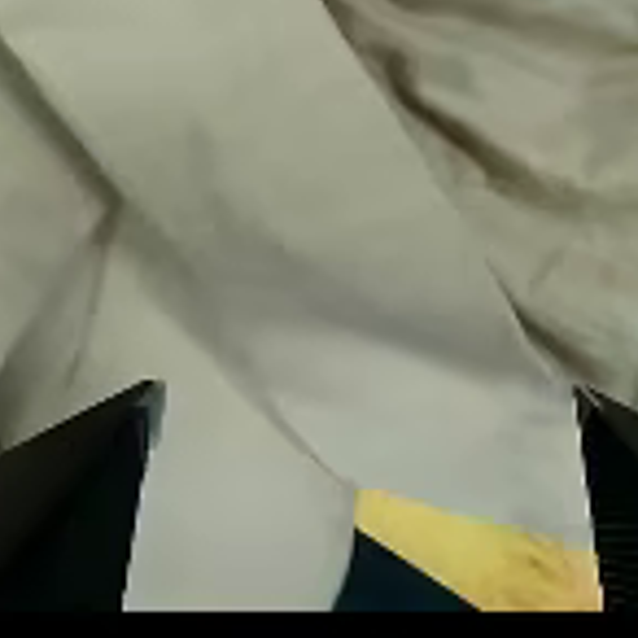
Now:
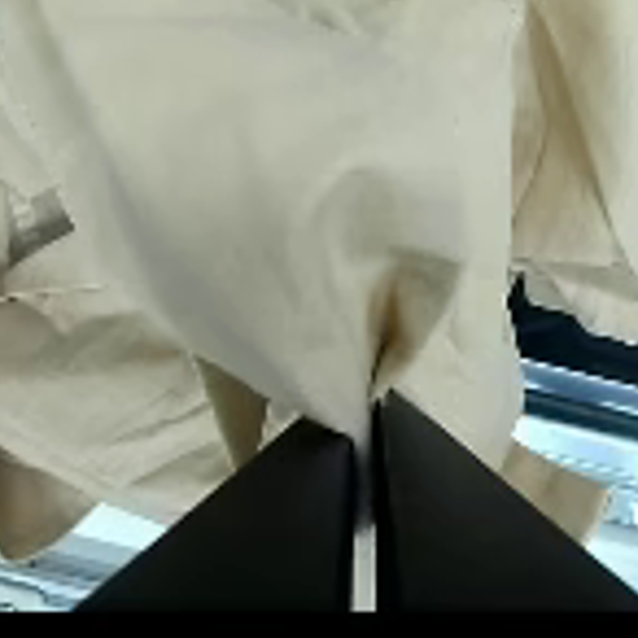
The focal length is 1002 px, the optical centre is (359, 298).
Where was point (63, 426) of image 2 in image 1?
out of view
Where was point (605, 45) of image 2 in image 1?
out of view
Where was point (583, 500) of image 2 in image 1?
moved
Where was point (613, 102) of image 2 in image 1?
out of view
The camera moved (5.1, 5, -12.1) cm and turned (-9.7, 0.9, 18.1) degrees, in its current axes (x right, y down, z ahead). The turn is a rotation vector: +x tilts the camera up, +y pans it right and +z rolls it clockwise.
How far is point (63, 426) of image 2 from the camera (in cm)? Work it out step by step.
In image 1: out of view, so can't triangulate
Depth by eye: about 35.4 cm
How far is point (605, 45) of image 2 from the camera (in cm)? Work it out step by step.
In image 1: out of view, so can't triangulate
Depth by eye: about 30.7 cm
